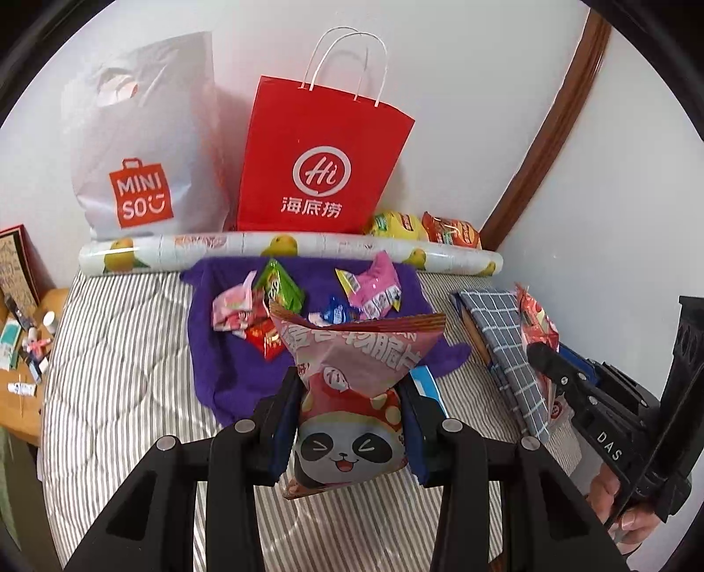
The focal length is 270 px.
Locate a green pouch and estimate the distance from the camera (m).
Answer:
(280, 284), 0.326 m

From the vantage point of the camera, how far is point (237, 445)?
0.065m

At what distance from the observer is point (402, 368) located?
0.320 feet

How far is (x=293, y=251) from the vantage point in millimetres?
386

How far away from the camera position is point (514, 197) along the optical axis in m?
0.620

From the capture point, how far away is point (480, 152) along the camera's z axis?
522 millimetres

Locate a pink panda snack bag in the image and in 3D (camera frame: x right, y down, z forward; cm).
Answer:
(352, 396), at (0.2, 3.2, 9.0)

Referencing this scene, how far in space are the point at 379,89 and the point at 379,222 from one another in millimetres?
263

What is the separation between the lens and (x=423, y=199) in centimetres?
60.1

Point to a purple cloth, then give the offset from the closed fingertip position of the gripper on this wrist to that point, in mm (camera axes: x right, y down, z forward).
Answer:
(220, 365), offset (-133, 29, 128)

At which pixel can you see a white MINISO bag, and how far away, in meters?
[141,145], 0.203 meters

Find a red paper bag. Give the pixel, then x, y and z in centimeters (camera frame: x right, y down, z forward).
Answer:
(321, 163), at (-3.6, -19.9, 34.2)

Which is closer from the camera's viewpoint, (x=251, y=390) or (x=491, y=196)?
(x=251, y=390)

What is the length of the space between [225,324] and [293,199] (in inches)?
8.38

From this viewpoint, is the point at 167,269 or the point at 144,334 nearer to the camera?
the point at 144,334

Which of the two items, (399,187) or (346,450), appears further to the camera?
(399,187)

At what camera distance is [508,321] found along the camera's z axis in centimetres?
49.6

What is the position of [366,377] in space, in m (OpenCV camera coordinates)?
(0.007, 0.025, 0.093)

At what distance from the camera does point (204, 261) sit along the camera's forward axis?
33.0 cm

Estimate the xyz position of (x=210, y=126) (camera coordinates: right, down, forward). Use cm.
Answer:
(-17.7, -23.0, 25.9)

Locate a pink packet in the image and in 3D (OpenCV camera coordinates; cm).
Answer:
(374,286), at (3.9, -2.6, 38.7)

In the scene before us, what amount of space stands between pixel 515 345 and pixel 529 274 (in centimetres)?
31.1

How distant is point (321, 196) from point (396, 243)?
0.513 feet
